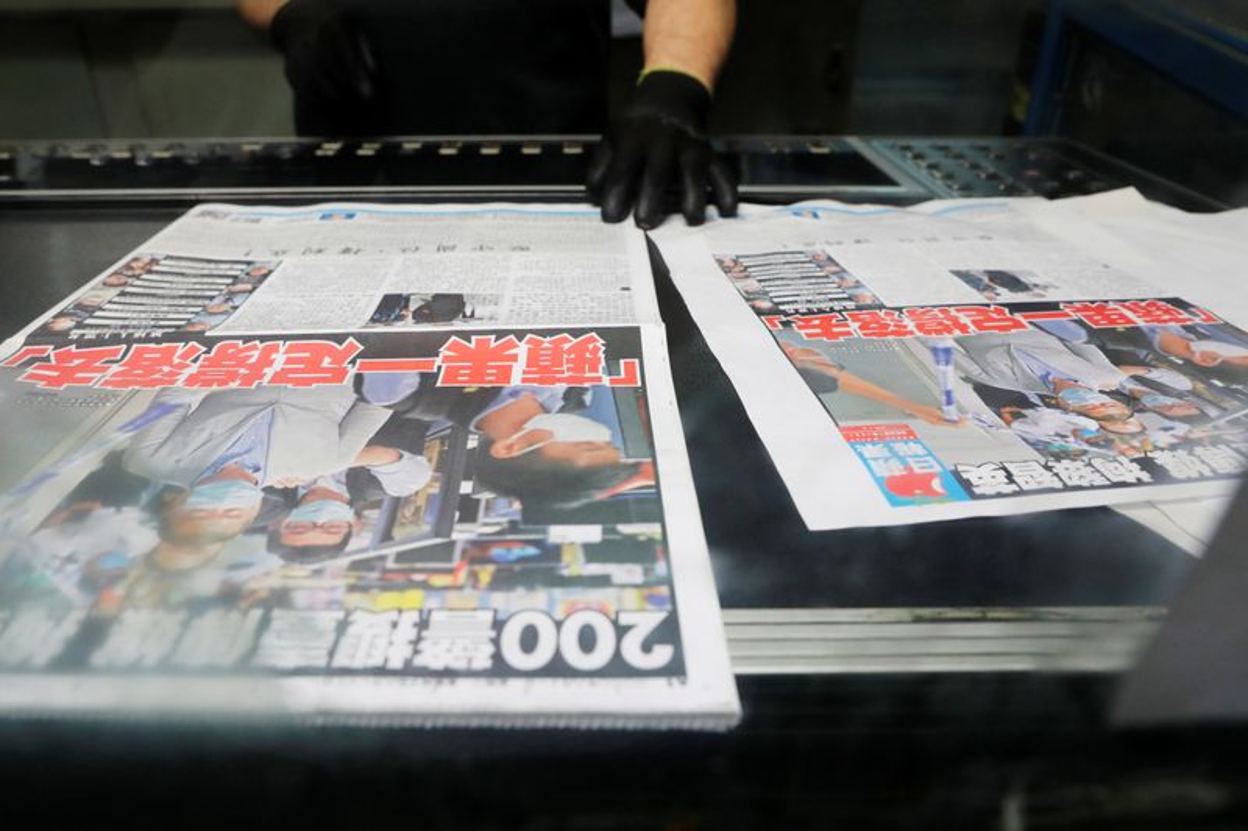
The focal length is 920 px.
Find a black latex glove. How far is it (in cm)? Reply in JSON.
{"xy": [660, 155], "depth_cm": 84.2}
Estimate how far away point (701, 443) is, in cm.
51.3
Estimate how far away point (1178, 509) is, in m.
0.460
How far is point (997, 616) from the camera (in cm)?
41.1
